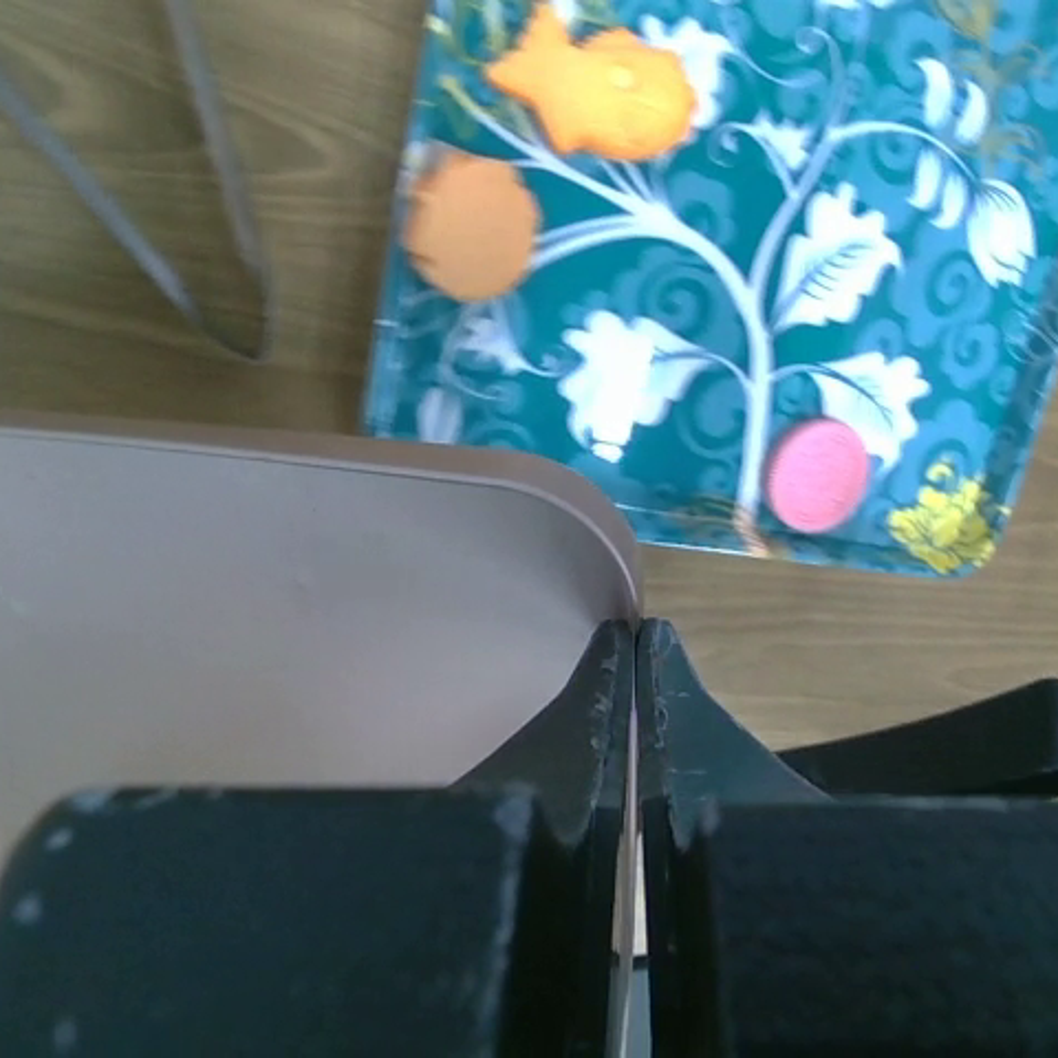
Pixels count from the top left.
Edge to edge, the orange cookie at pixel [472, 221] spans 3.6 cm.
Of the orange cookie at pixel [472, 221] and the teal tray, the lower depth value goes to the orange cookie.
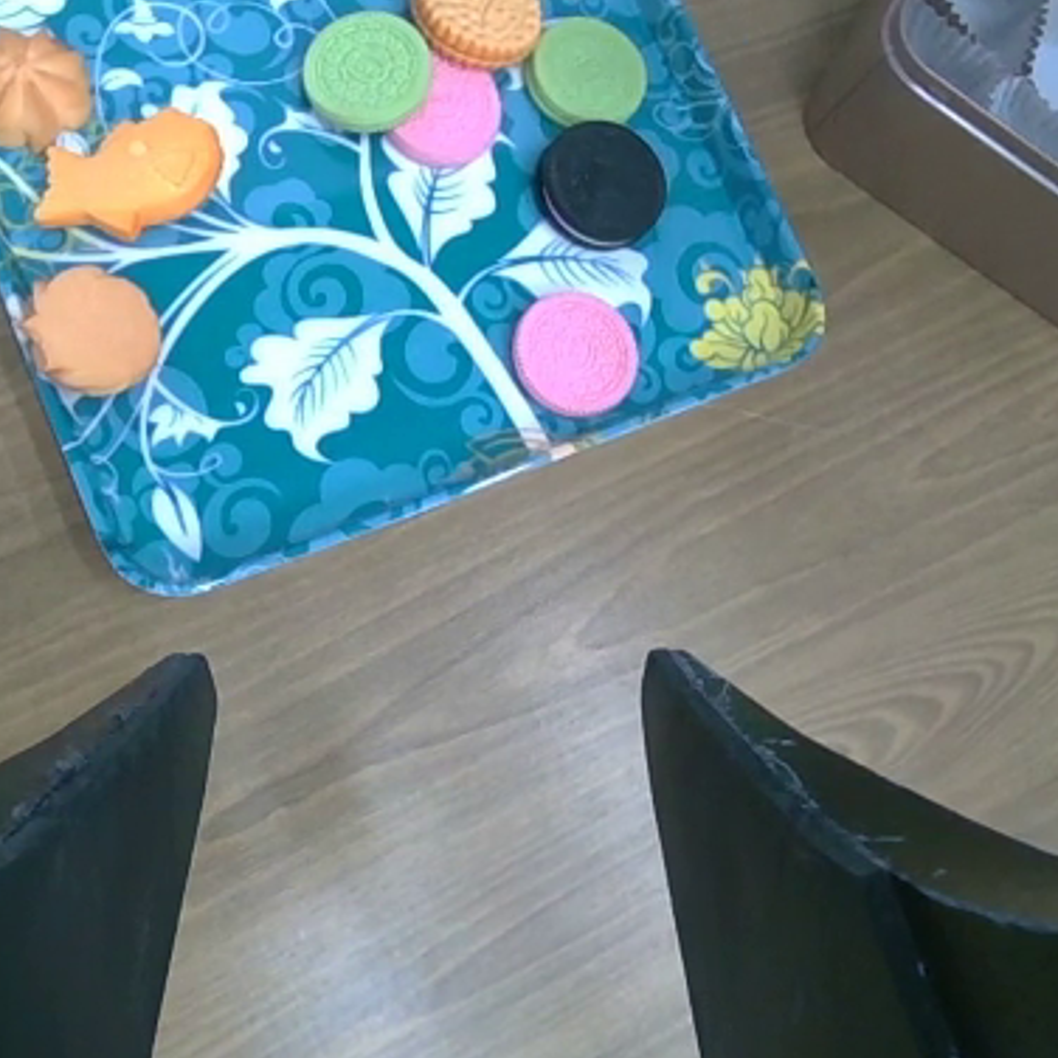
Edge to edge, the pink cookie at pixel [575, 341] spans 4.4 cm.
